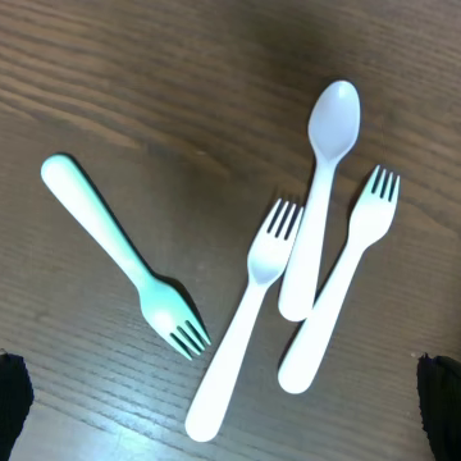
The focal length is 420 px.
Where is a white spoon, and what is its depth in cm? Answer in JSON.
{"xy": [320, 192], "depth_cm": 27.5}
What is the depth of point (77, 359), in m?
0.26
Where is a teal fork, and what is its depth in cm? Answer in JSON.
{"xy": [114, 250], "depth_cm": 26.8}
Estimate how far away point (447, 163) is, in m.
0.28
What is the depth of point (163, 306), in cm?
25.8
